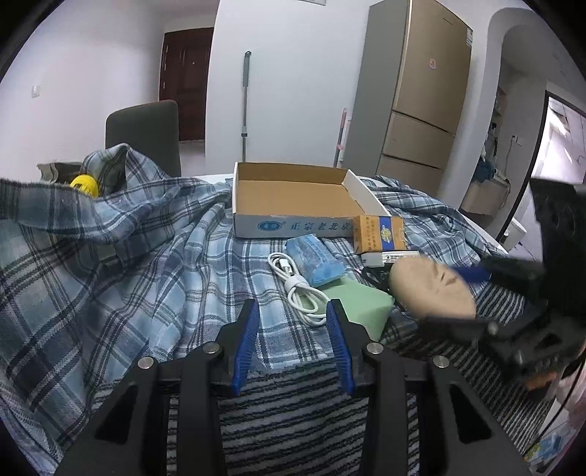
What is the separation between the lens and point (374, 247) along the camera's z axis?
0.300 m

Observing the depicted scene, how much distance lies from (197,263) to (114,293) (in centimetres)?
10.8

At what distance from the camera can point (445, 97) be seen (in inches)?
33.00

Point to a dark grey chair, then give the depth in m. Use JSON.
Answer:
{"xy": [147, 132], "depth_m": 0.737}

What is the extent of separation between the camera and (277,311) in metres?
0.217

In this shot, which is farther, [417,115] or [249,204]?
[417,115]

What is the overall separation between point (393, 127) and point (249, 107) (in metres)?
0.865

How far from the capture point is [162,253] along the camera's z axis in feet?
0.799

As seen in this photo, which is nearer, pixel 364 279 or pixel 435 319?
pixel 435 319

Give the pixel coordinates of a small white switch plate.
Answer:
(36, 90)

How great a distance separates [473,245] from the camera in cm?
37.8

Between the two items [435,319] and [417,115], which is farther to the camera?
[417,115]

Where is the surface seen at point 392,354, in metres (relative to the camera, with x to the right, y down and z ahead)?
(0.037, 0.041, 0.072)

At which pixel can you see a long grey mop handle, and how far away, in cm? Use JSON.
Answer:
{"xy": [244, 99], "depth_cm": 115.1}

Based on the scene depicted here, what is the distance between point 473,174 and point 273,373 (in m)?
2.018

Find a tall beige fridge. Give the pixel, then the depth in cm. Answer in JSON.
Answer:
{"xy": [421, 99], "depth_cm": 85.0}

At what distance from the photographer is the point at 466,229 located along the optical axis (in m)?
0.395

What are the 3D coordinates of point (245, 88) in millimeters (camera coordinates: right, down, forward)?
(-288, -962, 1104)

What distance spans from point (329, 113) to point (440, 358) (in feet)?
5.167

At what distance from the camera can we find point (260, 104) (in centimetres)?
119.9

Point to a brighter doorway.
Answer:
[560, 147]

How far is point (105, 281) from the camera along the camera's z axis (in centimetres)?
17.0

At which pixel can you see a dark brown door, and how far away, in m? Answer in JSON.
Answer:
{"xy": [185, 82], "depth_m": 2.715}
